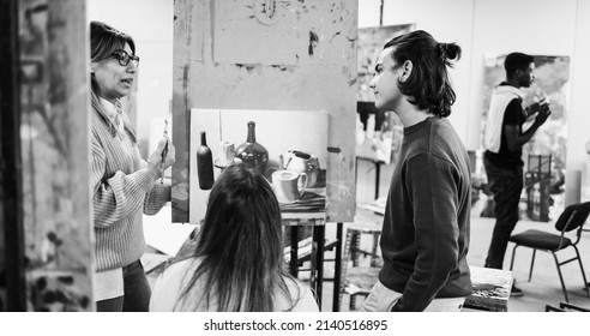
depth from camera for the young man in dark sweater at (423, 181) It's about 2.98 m away.
How far off is the knit cardigan at (120, 195) from whoever took this picture? I'd say 3.20 m.
What's the camera depth reading for the woman with glasses at (121, 175)? The woman with glasses at (121, 175) sits about 3.24 m away.
